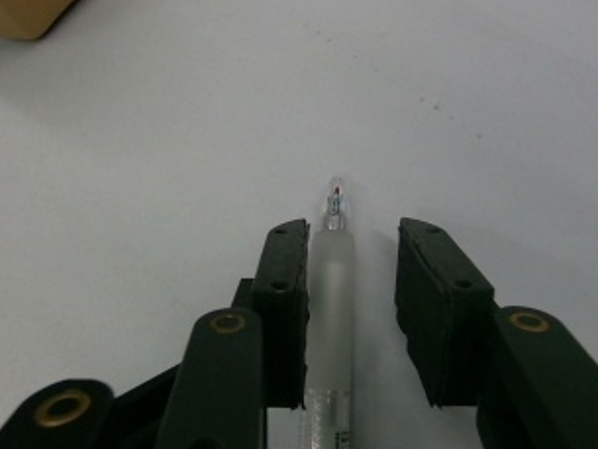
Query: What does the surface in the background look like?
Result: It is a plain, pale surface with a few small dark specks.
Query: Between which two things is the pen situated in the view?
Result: The two dark gripper jaws
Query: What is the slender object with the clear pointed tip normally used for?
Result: Writing
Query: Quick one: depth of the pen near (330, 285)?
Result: 9.6 centimetres
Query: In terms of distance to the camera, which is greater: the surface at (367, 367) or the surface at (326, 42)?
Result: The surface at (326, 42)
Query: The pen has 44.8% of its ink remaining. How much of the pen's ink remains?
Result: 44.8%
